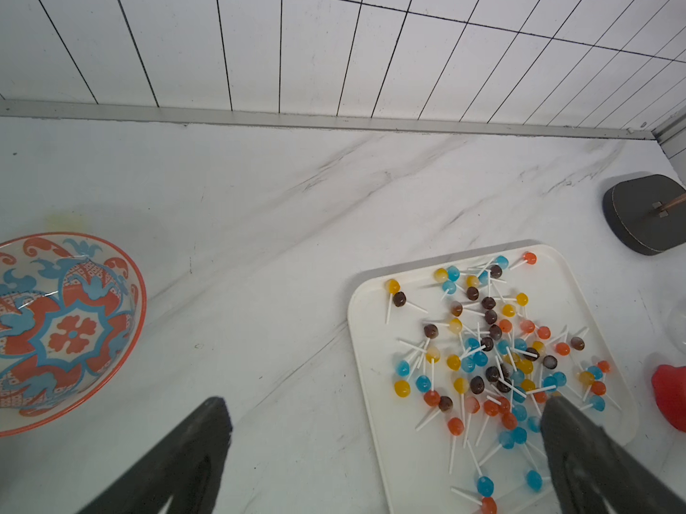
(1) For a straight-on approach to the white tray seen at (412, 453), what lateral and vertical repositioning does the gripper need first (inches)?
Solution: Right 1.1in, down 8.1in
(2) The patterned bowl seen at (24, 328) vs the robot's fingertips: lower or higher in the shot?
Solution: Higher
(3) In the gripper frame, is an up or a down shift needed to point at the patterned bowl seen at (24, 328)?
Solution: Down
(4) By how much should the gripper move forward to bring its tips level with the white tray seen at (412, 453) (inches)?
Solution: 4.3in
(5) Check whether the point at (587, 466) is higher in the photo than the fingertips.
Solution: No
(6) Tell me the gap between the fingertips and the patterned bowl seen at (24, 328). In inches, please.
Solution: 11.4in
